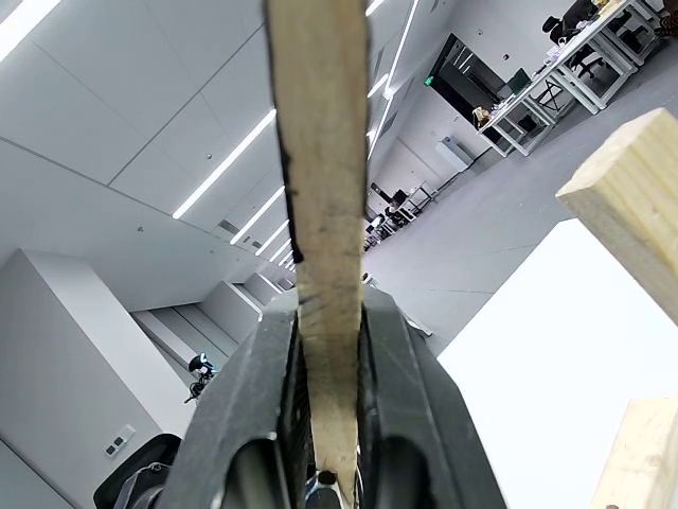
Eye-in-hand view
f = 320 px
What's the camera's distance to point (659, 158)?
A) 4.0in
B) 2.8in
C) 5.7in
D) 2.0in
A
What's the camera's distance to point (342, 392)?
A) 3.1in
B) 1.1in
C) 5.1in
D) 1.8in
A
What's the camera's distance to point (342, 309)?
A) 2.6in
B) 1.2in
A
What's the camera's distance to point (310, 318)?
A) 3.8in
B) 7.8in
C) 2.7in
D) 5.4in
C
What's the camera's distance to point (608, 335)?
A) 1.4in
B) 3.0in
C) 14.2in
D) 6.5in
C
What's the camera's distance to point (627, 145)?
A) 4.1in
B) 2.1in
A
